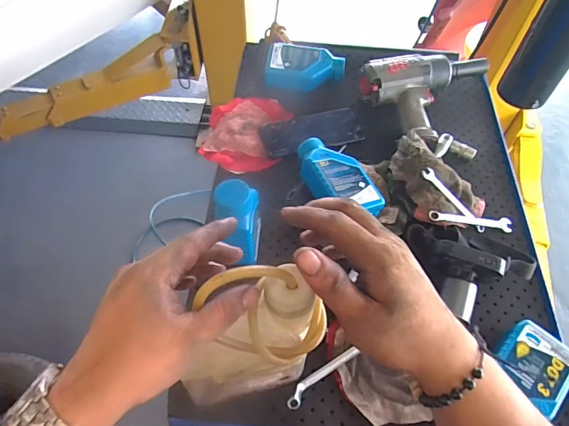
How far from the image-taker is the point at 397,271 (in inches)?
10.42

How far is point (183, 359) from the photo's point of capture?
25.4cm

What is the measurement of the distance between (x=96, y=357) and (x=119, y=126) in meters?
1.803

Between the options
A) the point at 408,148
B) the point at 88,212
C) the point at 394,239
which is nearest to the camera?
the point at 394,239

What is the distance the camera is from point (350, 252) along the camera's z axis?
27.5cm

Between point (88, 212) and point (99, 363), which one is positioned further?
point (88, 212)

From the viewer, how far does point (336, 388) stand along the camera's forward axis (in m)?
0.464

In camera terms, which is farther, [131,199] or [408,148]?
[131,199]

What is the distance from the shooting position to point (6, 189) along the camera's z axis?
161.1 cm

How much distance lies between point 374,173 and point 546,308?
0.942ft

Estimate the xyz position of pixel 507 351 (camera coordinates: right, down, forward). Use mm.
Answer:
(249, 155, 451)

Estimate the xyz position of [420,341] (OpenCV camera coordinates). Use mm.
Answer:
(88, 83, 260)

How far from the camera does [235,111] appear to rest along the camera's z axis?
27.73 inches

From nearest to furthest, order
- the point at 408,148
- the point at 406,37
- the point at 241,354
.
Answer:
1. the point at 241,354
2. the point at 408,148
3. the point at 406,37

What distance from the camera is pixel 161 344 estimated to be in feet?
0.814

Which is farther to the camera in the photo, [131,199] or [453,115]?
[131,199]

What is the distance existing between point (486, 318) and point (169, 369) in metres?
0.425

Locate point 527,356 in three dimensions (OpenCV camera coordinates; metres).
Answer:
(0.270, 0.160, 0.448)

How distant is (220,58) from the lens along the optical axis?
1583 millimetres

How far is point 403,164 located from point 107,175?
1.674 metres

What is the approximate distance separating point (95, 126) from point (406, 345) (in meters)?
1.830

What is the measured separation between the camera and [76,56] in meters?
2.129

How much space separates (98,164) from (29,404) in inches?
71.45
